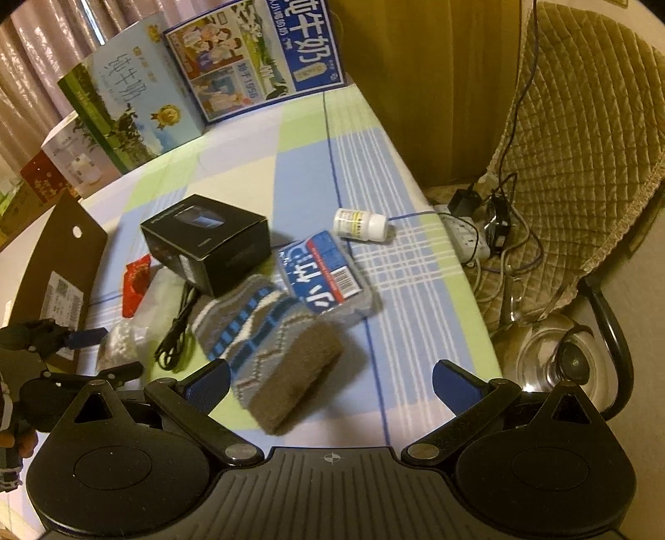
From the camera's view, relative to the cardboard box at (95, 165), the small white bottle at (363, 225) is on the right.
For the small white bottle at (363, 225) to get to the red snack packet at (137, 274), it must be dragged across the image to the left.
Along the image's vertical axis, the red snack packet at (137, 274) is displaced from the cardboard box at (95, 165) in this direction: down.
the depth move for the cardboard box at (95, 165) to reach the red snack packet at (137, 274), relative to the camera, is closer
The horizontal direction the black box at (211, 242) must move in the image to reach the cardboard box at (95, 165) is left.
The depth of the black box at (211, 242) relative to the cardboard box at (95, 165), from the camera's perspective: closer.
